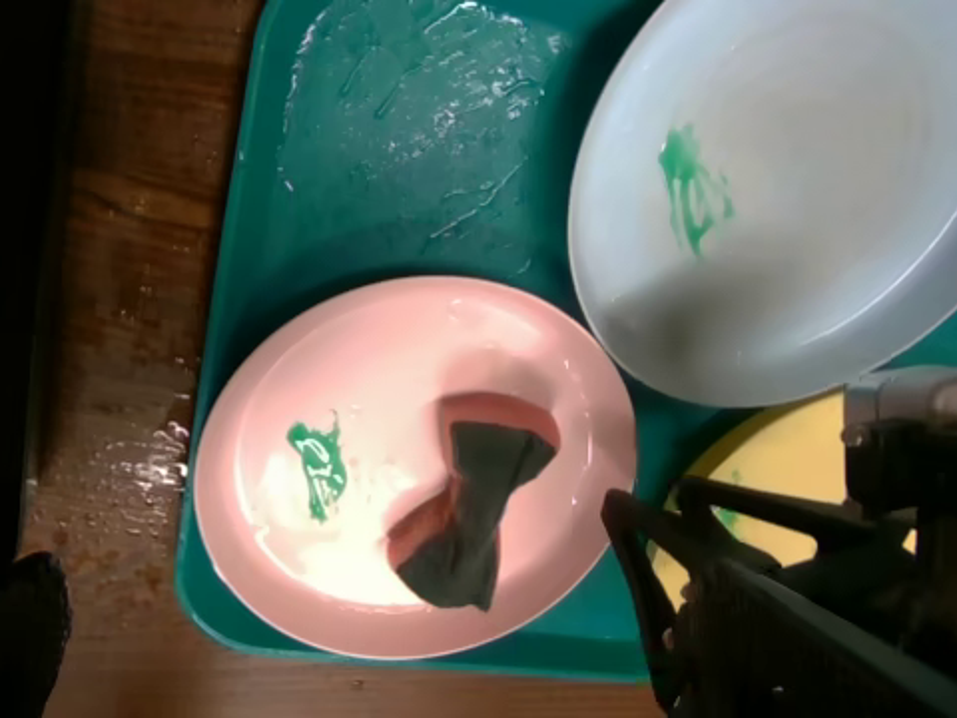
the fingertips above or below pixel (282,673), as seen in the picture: Above
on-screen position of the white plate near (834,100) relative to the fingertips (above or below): Above
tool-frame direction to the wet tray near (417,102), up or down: Up
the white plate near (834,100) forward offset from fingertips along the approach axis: 19.9 centimetres
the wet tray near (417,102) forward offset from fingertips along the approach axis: 18.1 centimetres
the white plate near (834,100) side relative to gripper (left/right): Right
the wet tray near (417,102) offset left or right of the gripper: Right 1.3 centimetres
